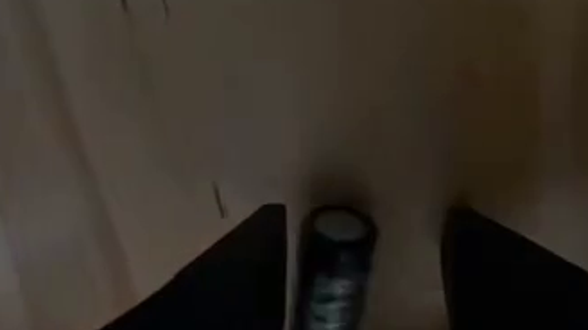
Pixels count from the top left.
how much left or right till im lined up with the dark battery located at (330, 312)
Give it in centimetres. Count right as positive.
-0.7
In the end effector's frame, where vertically is the dark battery located at (330, 312) compared with the gripper's line of pointing in centimetres? Use signs: + is down.
0.9
